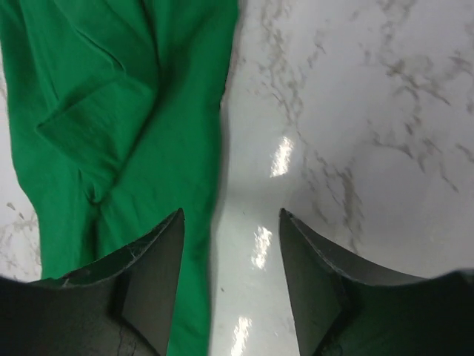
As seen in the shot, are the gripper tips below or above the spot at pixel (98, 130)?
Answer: below
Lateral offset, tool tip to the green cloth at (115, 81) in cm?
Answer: 6.1cm to the left
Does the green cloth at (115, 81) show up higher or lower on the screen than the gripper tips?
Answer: higher
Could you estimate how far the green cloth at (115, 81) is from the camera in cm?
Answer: 15.2cm
